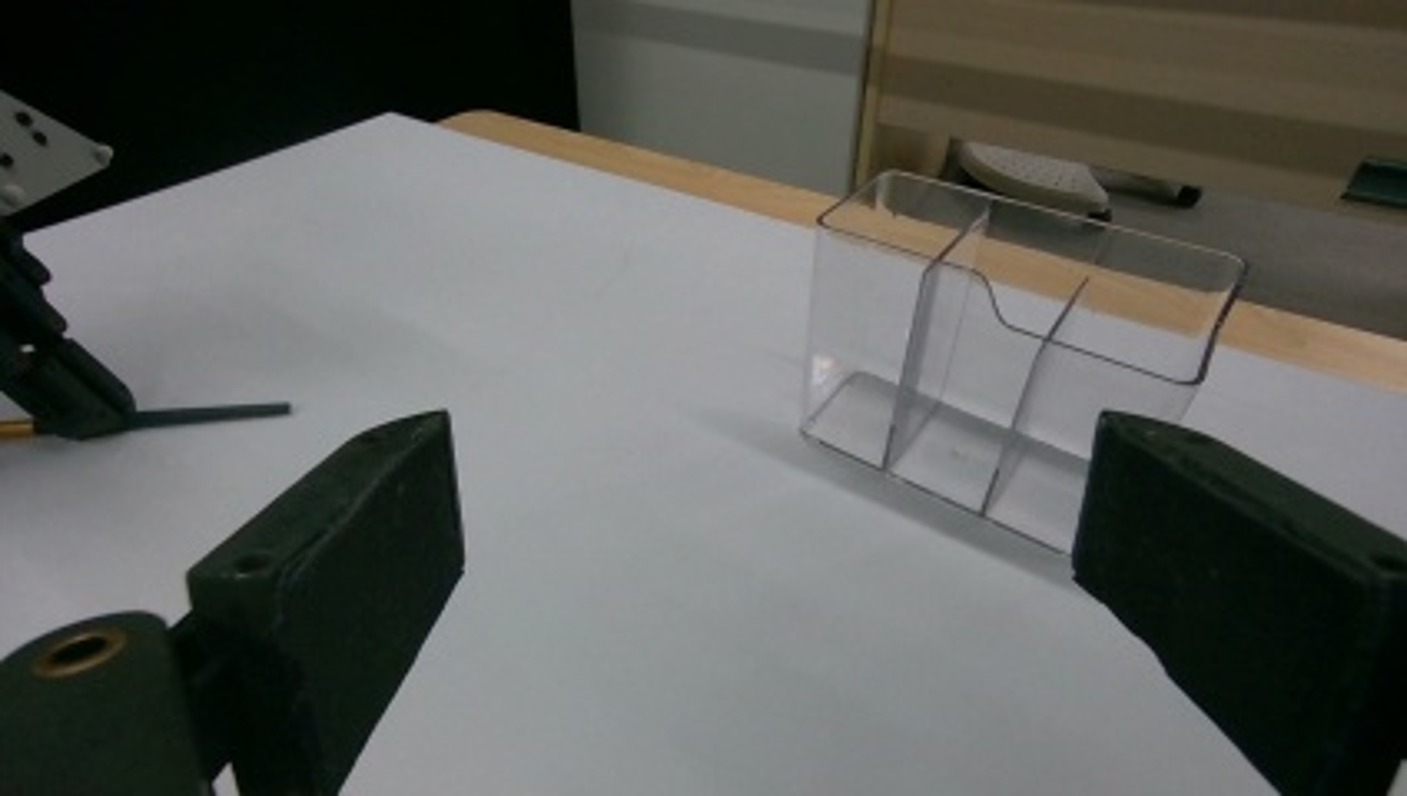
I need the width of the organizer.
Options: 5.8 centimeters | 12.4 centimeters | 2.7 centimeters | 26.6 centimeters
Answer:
12.4 centimeters
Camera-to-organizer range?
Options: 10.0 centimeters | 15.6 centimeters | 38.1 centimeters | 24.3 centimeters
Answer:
24.3 centimeters
